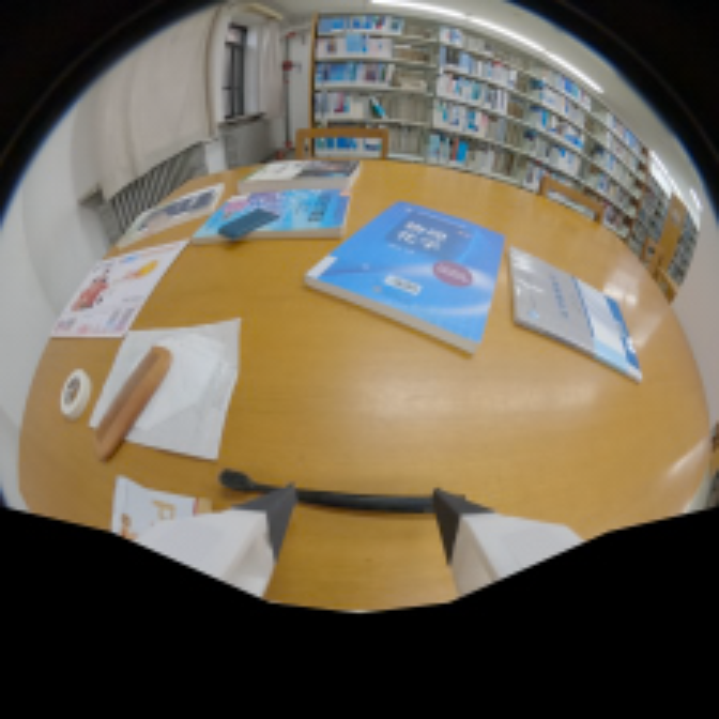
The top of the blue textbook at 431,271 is 0.016 metres above the tabletop.
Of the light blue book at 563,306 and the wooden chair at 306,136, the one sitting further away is the wooden chair.
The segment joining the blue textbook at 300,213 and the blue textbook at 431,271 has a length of 0.244 metres.
